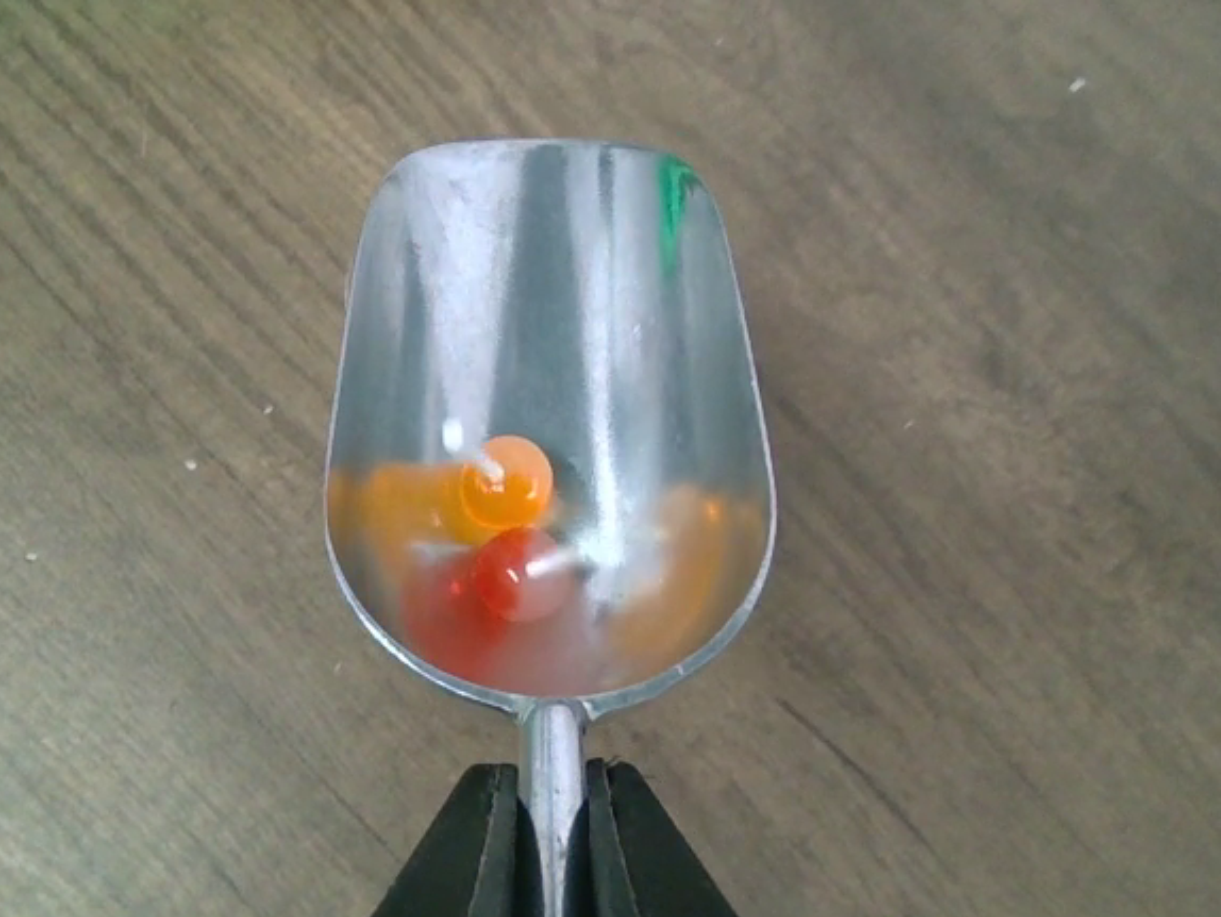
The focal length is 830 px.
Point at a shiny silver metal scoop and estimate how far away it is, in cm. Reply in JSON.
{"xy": [543, 292], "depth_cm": 12.3}
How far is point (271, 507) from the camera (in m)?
0.244
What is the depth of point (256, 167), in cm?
26.4
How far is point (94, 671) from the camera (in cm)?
22.6
